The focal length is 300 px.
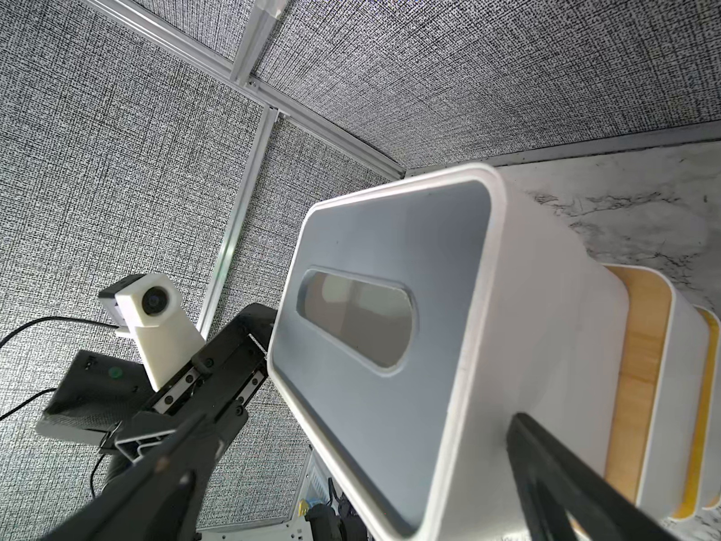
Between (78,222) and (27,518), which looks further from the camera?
(27,518)

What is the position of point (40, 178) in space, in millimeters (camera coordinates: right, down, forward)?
(-602, -162, 568)

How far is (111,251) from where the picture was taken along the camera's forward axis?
63.1cm

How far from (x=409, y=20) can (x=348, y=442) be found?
1.493ft

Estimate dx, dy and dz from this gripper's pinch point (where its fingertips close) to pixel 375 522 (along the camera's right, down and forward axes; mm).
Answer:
(4, 30, 7)

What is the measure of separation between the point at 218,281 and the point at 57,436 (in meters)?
0.499

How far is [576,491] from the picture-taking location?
6.8cm

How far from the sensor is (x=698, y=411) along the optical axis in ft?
0.614

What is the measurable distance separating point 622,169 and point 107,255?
922 mm

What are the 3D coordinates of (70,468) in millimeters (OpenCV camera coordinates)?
(-622, 396, 662)

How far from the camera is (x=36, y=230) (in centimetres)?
57.7

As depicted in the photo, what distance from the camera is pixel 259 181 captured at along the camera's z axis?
2.428 feet

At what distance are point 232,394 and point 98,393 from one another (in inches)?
4.22

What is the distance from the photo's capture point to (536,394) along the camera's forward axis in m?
0.108

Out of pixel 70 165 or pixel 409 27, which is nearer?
pixel 409 27

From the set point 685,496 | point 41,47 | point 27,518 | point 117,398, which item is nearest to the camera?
point 685,496

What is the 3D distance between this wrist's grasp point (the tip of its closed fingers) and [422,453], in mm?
20

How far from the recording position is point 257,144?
712mm

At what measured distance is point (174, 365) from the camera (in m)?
0.243

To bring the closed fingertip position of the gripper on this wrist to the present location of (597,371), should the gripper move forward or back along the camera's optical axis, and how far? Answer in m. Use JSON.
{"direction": "forward", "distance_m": 0.040}

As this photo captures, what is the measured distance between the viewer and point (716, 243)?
327 mm

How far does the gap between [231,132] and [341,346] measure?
2.285 feet

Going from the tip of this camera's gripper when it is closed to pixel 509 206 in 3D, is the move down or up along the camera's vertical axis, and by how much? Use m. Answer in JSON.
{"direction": "up", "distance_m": 0.067}

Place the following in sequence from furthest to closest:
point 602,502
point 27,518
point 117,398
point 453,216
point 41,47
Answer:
point 27,518, point 41,47, point 117,398, point 453,216, point 602,502

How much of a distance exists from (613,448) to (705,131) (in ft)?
1.395

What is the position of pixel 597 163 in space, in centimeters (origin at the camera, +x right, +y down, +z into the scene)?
(35.4, -14.9, 44.4)
